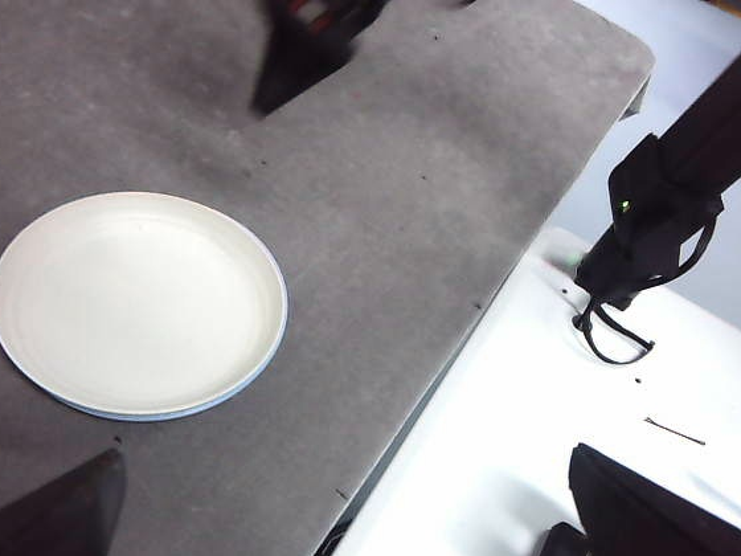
tcp to the white plate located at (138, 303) along the approach axis, how far
~33.9 cm.

Q: lateral offset of the white plate from the end effector's fingertips.
Left 16.6 cm.

